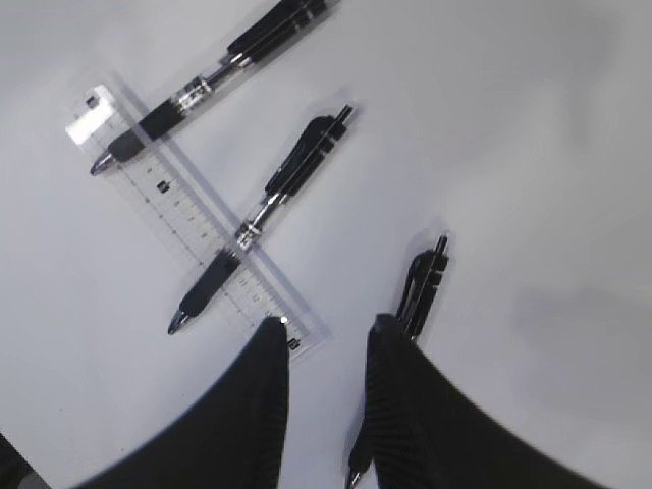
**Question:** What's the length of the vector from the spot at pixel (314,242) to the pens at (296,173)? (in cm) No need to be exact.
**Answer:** About 4 centimetres apart.

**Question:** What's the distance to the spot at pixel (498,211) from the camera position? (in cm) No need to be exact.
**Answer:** Close to 24 centimetres.

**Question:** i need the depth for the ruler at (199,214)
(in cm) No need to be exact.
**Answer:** 25 centimetres.

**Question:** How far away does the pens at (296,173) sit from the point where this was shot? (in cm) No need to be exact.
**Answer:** Roughly 24 centimetres from the viewpoint.

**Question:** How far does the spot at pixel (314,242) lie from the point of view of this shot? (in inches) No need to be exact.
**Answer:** About 10 inches from the camera.

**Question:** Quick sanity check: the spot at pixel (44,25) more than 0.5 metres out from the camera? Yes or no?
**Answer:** no

